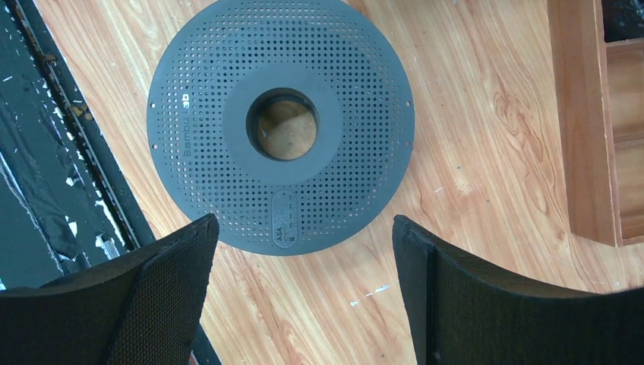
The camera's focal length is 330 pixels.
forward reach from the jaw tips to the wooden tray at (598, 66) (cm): 17
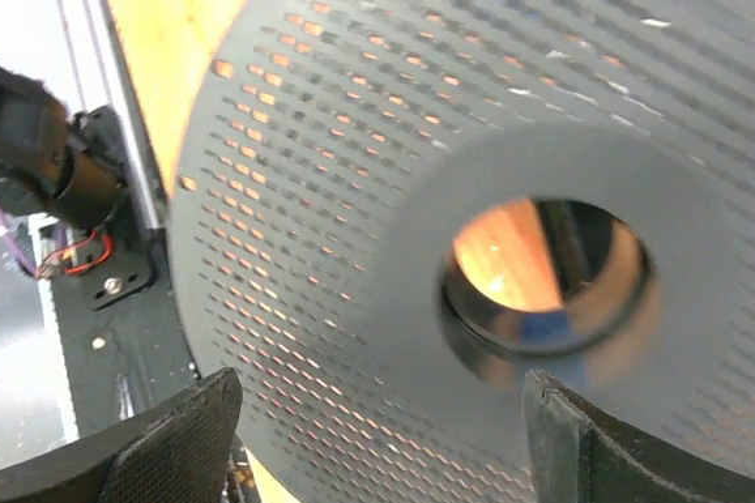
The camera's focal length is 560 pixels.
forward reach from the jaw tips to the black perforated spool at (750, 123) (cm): 2
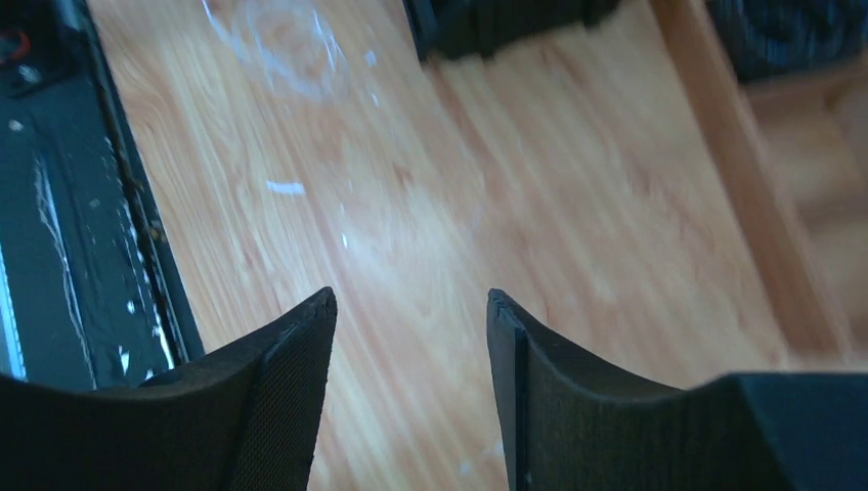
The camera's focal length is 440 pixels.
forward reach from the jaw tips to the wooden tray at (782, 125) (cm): 20
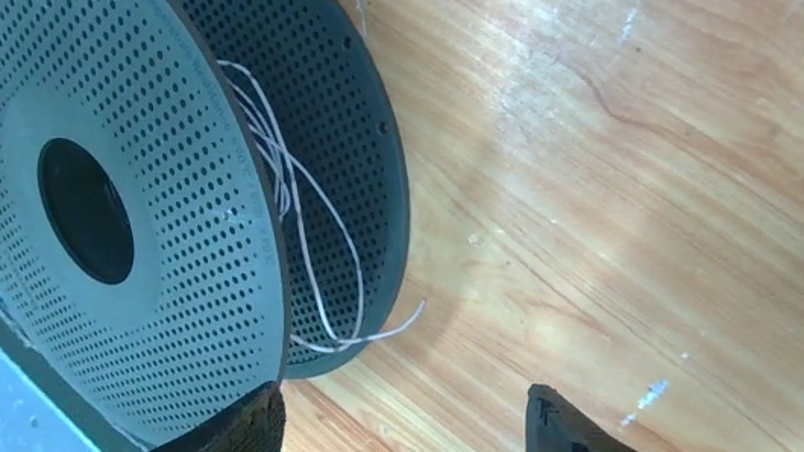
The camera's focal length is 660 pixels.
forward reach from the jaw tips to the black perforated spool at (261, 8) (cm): 15
